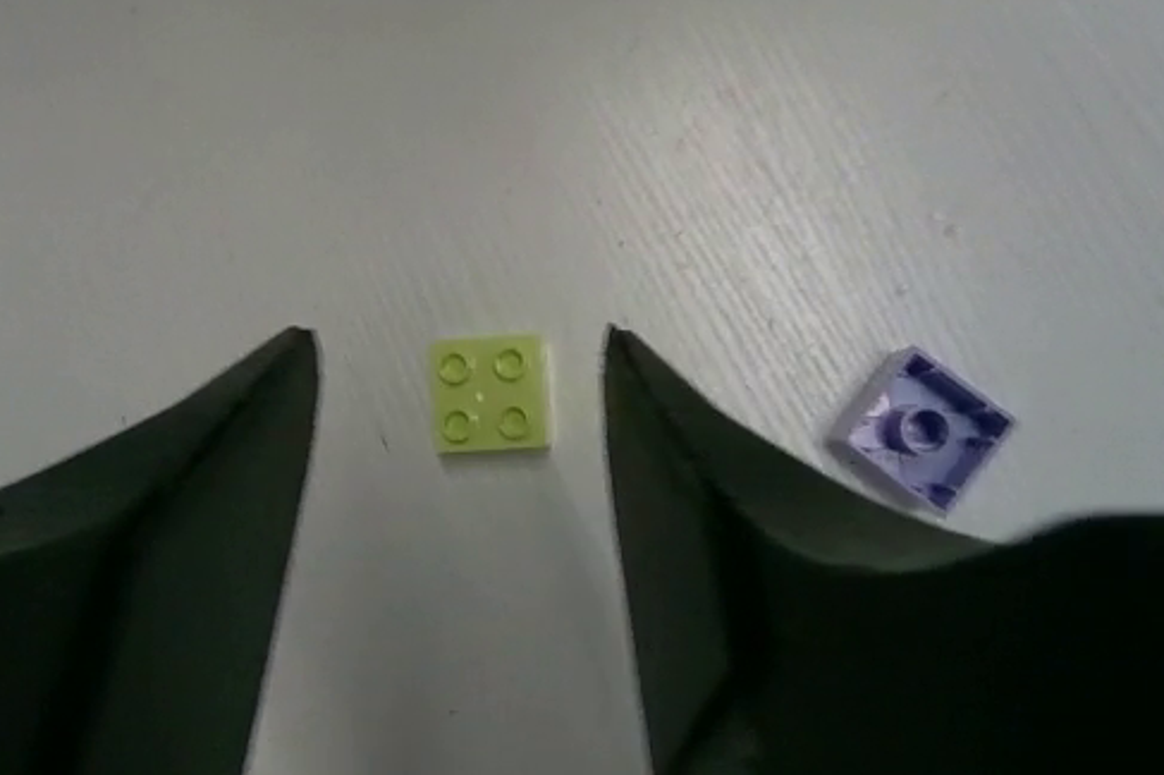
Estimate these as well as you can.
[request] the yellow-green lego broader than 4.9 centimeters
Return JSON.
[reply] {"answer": false}
